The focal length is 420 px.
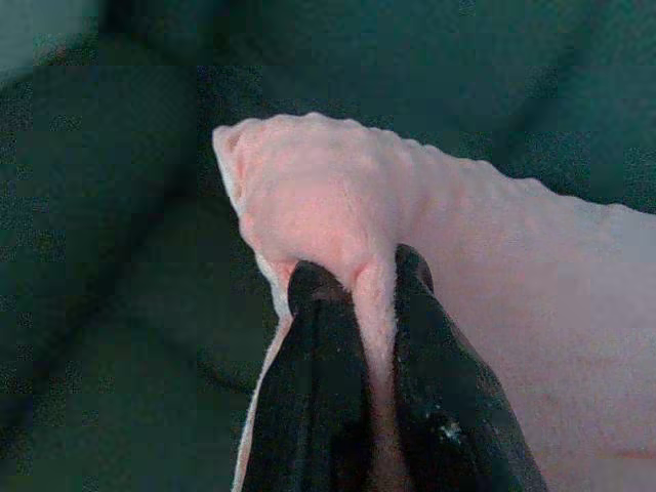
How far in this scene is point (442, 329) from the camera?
0.215 ft

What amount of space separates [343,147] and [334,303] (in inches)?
2.79

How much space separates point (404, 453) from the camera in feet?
0.203

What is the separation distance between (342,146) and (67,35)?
1.586 ft

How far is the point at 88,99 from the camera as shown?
418 mm

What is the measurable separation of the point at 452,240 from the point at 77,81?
1.452 ft

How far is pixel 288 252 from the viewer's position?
9.1 centimetres

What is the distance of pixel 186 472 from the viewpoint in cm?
36.6

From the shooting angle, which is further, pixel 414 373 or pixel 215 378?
pixel 215 378

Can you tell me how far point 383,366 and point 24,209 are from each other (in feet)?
1.167

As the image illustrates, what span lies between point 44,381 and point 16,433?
0.128ft

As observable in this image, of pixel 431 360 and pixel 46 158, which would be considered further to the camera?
pixel 46 158

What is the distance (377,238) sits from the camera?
8.0 cm

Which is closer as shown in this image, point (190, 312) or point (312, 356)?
point (312, 356)

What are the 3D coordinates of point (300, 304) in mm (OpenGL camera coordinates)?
(-5, -10, -70)

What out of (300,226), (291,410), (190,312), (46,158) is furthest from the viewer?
(190,312)

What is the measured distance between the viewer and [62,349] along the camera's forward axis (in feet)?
1.184

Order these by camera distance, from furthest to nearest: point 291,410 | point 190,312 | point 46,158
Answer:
point 190,312 → point 46,158 → point 291,410

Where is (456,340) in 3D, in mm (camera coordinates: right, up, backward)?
(20, -15, -65)

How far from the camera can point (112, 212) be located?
40.6cm

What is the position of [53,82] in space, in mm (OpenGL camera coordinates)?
(-267, 156, -399)

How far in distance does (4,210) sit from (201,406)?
23.9 cm

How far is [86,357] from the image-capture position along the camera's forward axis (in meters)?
0.385
